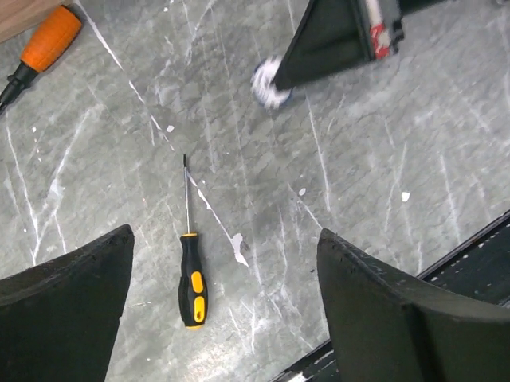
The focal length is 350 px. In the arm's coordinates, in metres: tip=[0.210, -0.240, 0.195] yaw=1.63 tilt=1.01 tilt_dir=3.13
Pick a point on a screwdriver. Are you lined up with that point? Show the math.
Screwdriver: at (56, 32)
Going straight down, the gripper lands at: (213, 234)
Error right in the picture ≈ -0.148 m
Error up in the picture ≈ 0.181 m
Picture right, in the arm's axes = (cos(yaw), sin(yaw)) = (cos(1.63), sin(1.63)) = (-0.059, 0.998)
Picture up, in the arm's axes = (-sin(yaw), cos(yaw)) = (-0.998, -0.059)
Move = error right × picture right + error up × picture up = -0.148 × (-0.059, 0.998) + 0.181 × (-0.998, -0.059) = (-0.172, -0.158) m
Target = tip + move = (0.210, -0.240) + (-0.172, -0.158) = (0.038, -0.398) m
Distance to move = √((-0.172)² + (-0.158)²) = 0.234 m
Lined up (within 0.02 m)? 0.234 ≥ 0.02, so no
